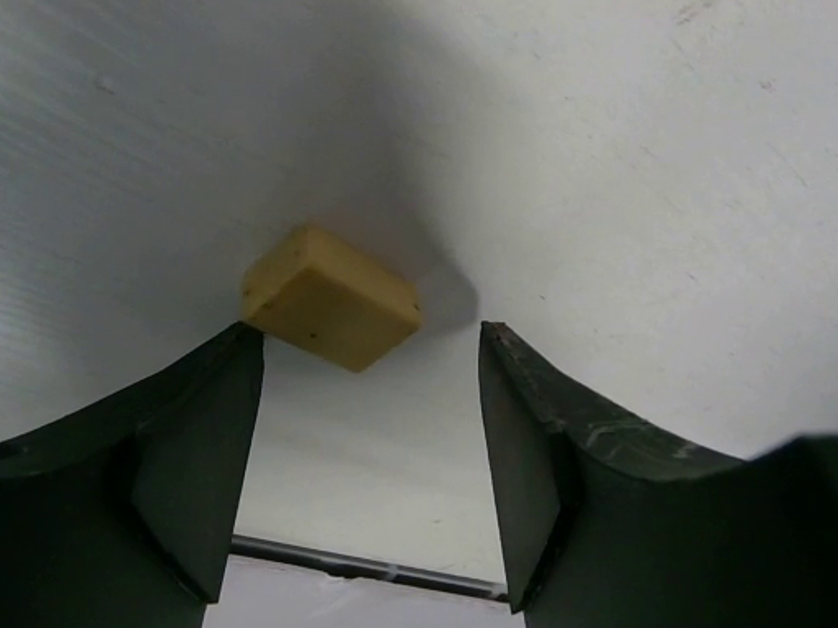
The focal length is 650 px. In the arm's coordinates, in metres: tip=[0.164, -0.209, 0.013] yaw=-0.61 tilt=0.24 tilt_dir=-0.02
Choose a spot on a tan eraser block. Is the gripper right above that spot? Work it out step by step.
Tan eraser block: pixel (316, 295)
Going straight down, the gripper lands at: (367, 333)
Gap right in the image ≈ -0.011 m
Gap up in the image ≈ 0.023 m
Image right, in the arm's axes = (cos(yaw), sin(yaw)) = (cos(-0.61), sin(-0.61)) = (0.820, -0.573)
Image up, in the arm's axes = (-sin(yaw), cos(yaw)) = (0.573, 0.820)
Move = gap right × image right + gap up × image up = -0.011 × (0.820, -0.573) + 0.023 × (0.573, 0.820) = (0.004, 0.025) m
Goal = tip + move = (0.164, -0.209) + (0.004, 0.025) = (0.168, -0.184) m
Distance to move = √(0.004² + 0.025²) = 0.025 m
Lined up (within 0.02 m)? 0.025 ≥ 0.02, so no
